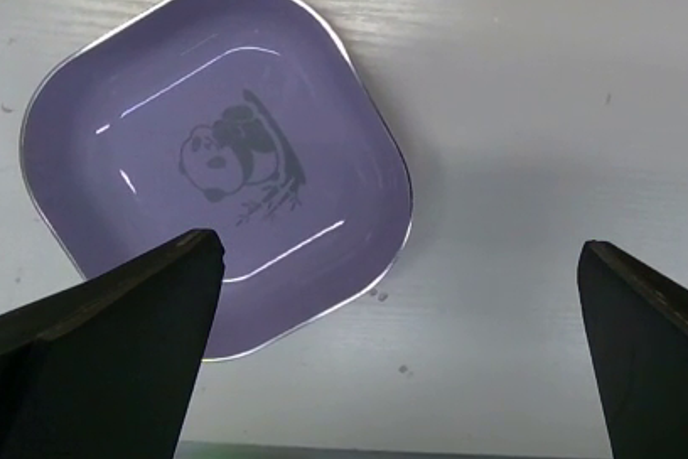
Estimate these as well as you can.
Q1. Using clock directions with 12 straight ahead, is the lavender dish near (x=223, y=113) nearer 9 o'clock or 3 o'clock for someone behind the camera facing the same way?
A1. 9 o'clock

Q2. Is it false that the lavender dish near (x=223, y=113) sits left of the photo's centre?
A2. no

